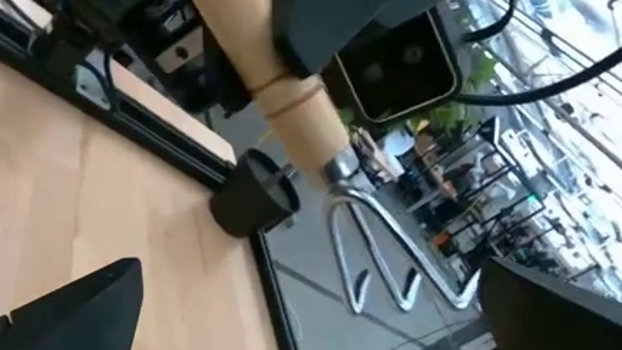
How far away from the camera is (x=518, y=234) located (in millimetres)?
4820

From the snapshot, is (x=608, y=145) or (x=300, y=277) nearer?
(x=300, y=277)

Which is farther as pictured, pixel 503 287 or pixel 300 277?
pixel 300 277

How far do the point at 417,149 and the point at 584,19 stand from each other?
1.91 m

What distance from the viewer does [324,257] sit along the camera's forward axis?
3.58 m

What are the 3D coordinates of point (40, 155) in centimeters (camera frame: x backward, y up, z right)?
(-45.8, 2.1, -28.3)

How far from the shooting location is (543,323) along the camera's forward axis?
88 millimetres

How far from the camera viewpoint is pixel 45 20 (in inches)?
23.65

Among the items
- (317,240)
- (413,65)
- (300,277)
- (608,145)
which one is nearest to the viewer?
(413,65)

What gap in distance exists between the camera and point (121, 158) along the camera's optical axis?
576mm

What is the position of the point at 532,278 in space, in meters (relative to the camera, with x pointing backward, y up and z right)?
(-0.094, -0.020, 0.043)

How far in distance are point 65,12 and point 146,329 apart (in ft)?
1.20

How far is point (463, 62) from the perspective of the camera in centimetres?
21.6

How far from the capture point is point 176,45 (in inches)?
7.99

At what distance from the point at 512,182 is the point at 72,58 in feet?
16.32

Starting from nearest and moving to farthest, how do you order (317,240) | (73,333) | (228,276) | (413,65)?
(73,333), (413,65), (228,276), (317,240)

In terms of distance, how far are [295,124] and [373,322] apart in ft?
11.99

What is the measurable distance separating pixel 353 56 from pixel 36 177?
0.37 meters

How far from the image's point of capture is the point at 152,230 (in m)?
0.54

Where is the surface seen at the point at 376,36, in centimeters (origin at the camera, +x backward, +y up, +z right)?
(-20.9, 6.0, 2.8)

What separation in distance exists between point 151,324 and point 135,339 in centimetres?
2.9

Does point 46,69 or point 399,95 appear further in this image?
point 46,69

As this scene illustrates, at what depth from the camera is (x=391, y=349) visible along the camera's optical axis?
138.16 inches
